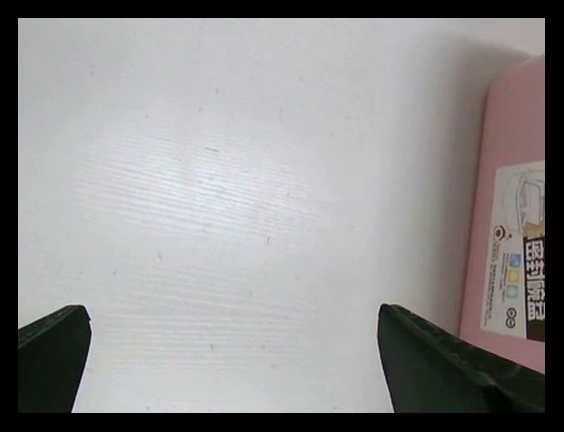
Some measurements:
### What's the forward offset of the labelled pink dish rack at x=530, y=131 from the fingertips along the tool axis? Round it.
27 centimetres

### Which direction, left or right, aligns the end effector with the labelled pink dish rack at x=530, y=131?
right

